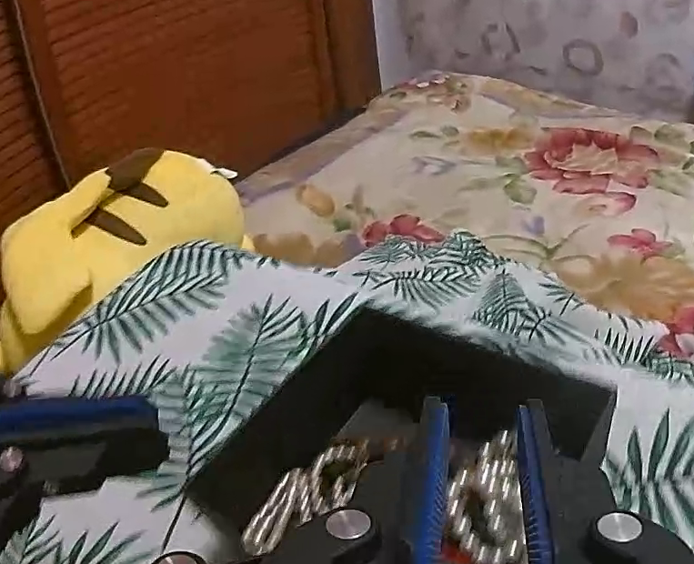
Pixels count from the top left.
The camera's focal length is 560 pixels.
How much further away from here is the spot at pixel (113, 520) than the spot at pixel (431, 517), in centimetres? 17.9
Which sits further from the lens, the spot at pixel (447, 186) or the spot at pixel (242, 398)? spot at pixel (447, 186)
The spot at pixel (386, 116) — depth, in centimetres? 125.5
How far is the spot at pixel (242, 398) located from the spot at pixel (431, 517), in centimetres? 24.6
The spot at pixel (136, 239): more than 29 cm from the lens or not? Yes.
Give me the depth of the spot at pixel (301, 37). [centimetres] 123.3
